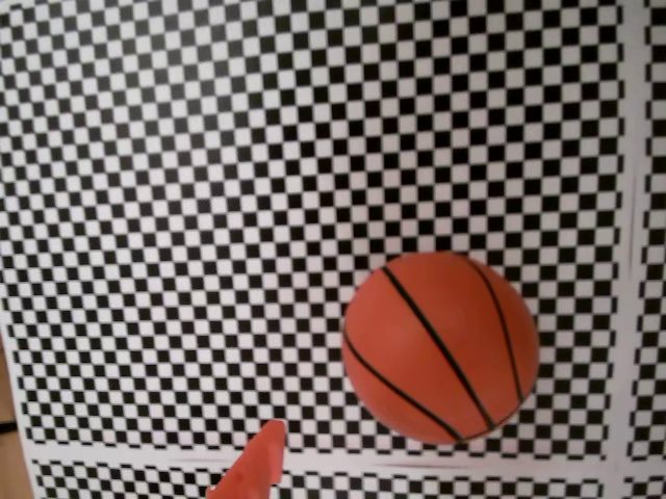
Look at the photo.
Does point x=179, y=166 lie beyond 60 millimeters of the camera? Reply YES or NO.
YES
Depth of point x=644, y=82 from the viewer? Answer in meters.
I'd estimate 0.128 meters.
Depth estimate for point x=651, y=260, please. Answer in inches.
Looks like 5.5 inches.
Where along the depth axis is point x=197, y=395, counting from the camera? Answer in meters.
Point x=197, y=395 sits about 0.159 meters away.
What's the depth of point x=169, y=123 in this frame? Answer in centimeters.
14.0 centimeters or so.
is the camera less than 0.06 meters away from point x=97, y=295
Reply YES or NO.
NO
